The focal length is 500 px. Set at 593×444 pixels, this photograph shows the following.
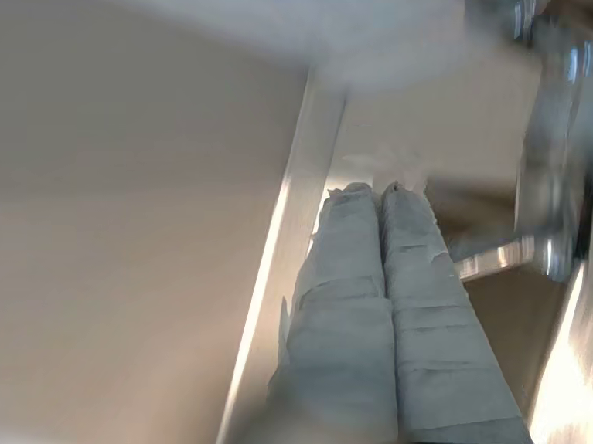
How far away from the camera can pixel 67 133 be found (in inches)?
19.77

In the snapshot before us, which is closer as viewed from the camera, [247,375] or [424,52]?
[424,52]

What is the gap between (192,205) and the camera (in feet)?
1.796

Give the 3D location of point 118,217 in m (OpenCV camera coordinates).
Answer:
(-0.184, -0.004, 0.527)

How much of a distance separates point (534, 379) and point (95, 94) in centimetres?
51.4

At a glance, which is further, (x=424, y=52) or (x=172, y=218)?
(x=172, y=218)

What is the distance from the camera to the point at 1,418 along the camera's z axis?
1.708ft

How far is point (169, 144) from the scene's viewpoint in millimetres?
531

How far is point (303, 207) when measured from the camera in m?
0.560

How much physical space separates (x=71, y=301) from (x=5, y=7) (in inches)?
11.28

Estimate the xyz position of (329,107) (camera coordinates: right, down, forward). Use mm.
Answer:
(37, -124, 544)

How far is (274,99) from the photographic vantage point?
0.556m

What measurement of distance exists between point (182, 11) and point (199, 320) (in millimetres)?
330

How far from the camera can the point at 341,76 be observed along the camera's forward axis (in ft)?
1.716

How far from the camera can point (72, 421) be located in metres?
0.541

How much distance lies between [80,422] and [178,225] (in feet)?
0.785

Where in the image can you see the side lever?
(493, 256)
